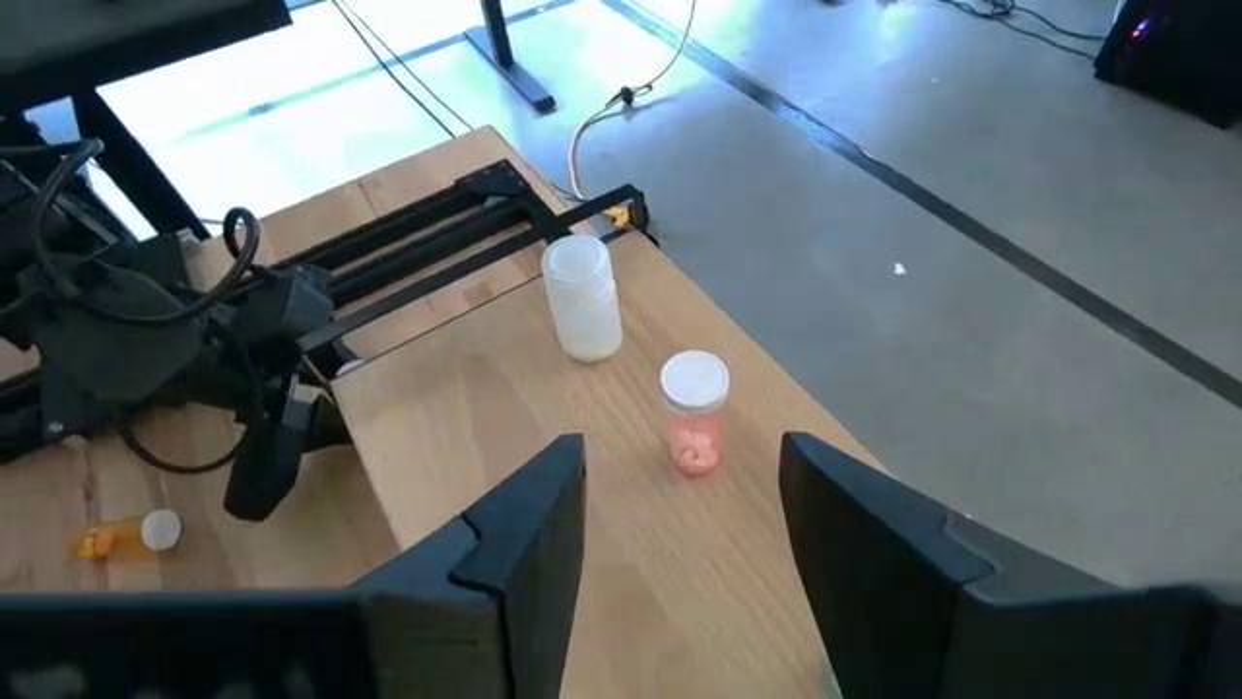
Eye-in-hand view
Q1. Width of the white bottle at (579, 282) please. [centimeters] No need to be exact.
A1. 3

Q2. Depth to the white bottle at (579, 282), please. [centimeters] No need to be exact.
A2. 29

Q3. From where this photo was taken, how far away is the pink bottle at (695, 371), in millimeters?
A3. 244

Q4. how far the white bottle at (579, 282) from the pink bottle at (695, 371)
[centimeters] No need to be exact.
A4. 8

